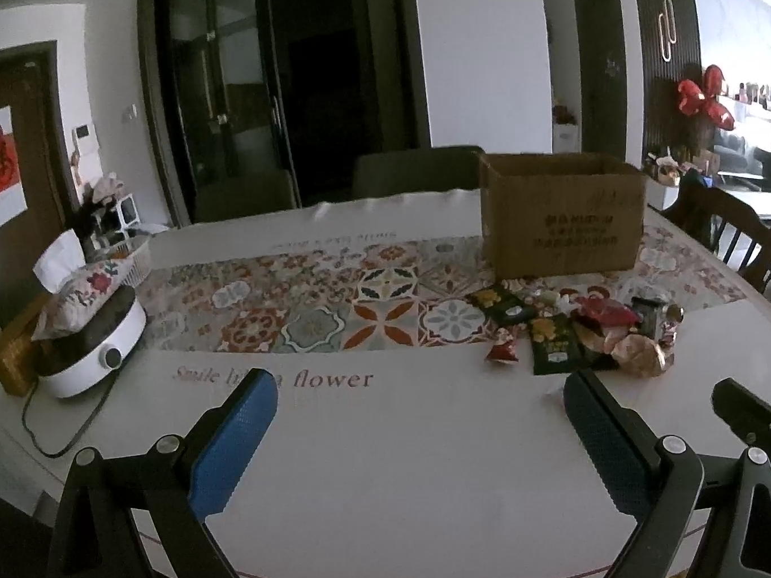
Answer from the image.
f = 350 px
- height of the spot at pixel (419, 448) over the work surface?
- 0.0 inches
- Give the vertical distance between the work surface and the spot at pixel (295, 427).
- 0.0 inches
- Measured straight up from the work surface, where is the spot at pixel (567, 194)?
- 5.0 inches
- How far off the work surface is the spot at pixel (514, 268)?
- 0.7 inches
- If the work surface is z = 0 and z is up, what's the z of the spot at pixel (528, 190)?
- 5.2 inches
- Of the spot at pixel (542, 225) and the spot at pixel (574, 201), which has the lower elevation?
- the spot at pixel (542, 225)
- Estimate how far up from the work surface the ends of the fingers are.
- 6.6 inches
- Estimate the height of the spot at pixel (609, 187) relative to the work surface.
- 5.4 inches
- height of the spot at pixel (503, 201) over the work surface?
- 4.7 inches
